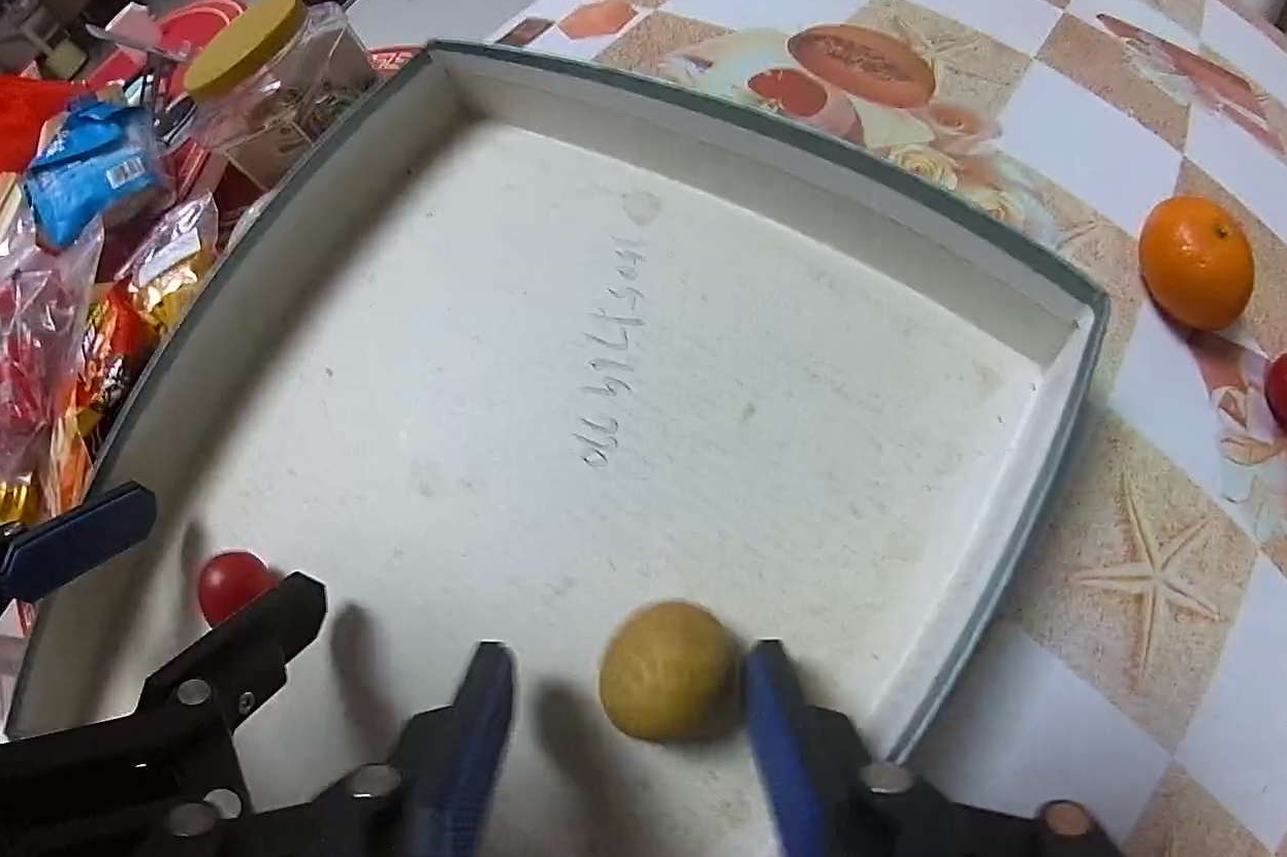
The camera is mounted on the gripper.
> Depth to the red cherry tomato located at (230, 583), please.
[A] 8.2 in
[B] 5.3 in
B
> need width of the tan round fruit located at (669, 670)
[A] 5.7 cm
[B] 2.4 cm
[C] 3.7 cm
B
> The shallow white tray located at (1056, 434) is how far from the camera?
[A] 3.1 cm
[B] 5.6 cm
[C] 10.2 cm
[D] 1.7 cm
C
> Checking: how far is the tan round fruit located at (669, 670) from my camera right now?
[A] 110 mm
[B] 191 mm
A
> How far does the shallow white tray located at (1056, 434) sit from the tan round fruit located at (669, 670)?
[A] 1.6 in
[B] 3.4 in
B
